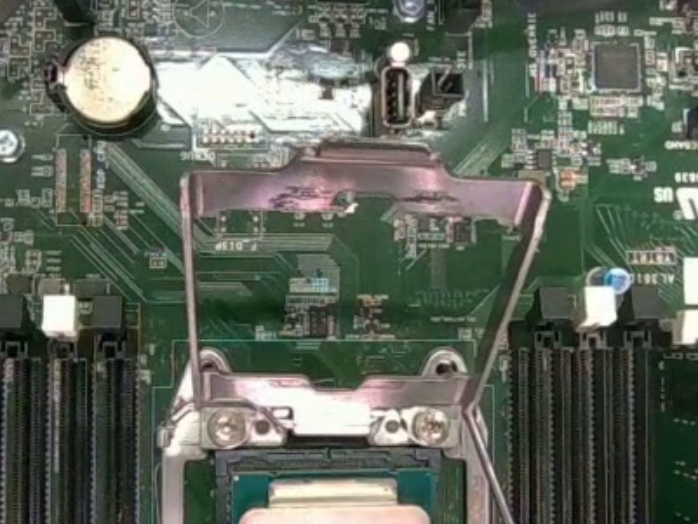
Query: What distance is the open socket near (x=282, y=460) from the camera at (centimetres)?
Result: The open socket near (x=282, y=460) sits about 15.3 cm away.
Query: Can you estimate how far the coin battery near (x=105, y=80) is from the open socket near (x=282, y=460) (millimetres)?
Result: Best guess: 95 mm.
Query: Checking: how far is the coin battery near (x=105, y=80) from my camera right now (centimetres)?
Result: Roughly 15.5 cm.
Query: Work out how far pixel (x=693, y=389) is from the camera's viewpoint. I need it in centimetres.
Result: Roughly 15.3 cm from the viewpoint.
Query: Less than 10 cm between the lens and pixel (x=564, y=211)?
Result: No.
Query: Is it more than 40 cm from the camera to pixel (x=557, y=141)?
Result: No.
